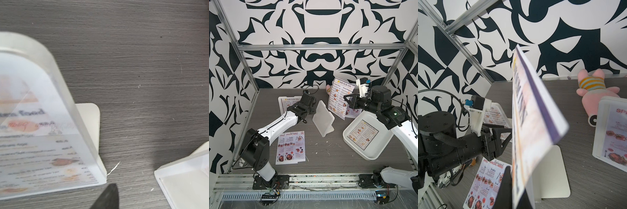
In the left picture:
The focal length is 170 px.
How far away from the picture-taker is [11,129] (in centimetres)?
12.1

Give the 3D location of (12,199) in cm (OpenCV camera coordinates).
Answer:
(-10.2, 10.7, 26.6)

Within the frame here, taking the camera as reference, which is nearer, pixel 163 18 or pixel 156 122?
pixel 156 122

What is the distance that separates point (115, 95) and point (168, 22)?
0.568 feet

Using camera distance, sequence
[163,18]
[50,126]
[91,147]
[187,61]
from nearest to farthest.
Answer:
[50,126]
[91,147]
[187,61]
[163,18]

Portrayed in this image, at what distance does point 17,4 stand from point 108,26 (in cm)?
15.2

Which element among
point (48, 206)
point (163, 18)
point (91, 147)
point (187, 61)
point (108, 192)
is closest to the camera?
point (108, 192)

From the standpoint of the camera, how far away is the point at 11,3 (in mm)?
355

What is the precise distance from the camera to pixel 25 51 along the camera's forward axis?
0.078m

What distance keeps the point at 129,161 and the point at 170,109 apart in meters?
0.098

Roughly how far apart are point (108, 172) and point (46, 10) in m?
0.276

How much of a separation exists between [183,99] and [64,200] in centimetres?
21.2

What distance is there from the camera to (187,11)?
1.041 feet

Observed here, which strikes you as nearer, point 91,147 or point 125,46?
point 91,147

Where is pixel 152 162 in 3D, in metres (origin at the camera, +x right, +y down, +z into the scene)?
(0.069, 0.080, 0.250)

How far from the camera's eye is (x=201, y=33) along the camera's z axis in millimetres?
300

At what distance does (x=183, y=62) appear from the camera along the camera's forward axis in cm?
28.8

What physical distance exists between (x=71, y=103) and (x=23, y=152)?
0.211 feet

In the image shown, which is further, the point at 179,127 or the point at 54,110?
the point at 179,127

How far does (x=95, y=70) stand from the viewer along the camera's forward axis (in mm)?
302

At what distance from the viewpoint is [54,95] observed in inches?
3.70

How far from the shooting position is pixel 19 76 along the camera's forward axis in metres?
0.085

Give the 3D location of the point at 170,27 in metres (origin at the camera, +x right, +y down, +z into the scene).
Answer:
(0.125, -0.139, 0.311)
